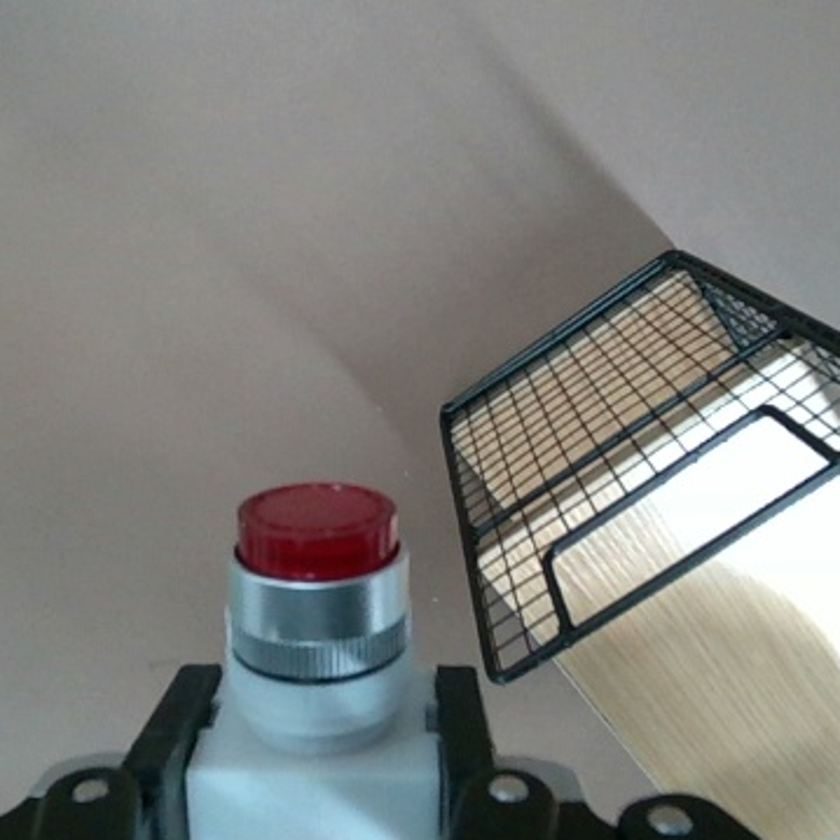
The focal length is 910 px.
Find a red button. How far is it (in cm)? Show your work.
Position in the image: (319, 529)
Endpoints: (239, 531), (396, 531)
Size in the image = 396 - 239 = 157 px
Real size: about 2.3 cm
Depth = focal length * real size / size in the image = 910 * 2.3 / 157 = 13.3 cm
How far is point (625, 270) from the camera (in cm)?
48.9
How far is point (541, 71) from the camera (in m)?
0.457
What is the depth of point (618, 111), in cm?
46.2
